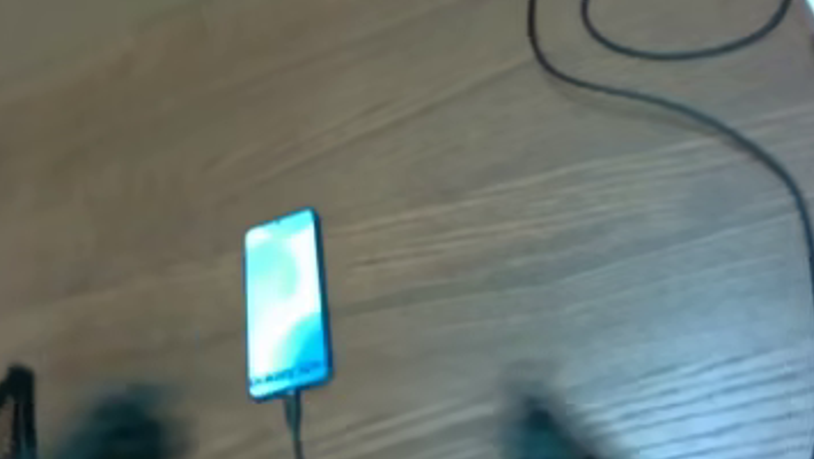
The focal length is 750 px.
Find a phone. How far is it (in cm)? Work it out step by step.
Pixel: (287, 331)
Edges: (277, 218), (291, 390)
Span in pixels = sqrt((291 - 277)**2 + (390 - 218)**2) = 173 px
True span ~ 15.5 cm
Distance from the camera = focal length * true span / span in pixels = 750 * 15.5 / 173 = 67.2 cm
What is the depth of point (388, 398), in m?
0.56
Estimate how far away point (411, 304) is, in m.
0.59
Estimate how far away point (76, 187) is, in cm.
85.8
